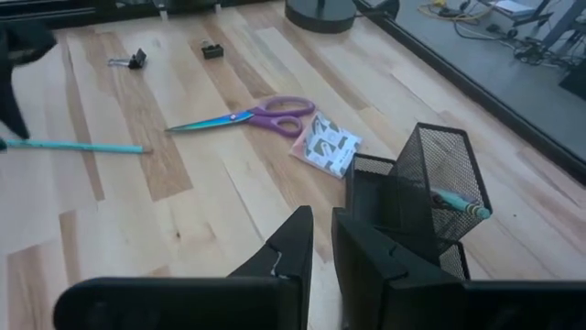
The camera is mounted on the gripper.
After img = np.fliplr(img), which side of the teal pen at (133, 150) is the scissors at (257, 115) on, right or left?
left
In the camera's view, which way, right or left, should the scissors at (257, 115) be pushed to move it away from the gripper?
left
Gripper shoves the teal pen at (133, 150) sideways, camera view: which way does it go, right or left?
left
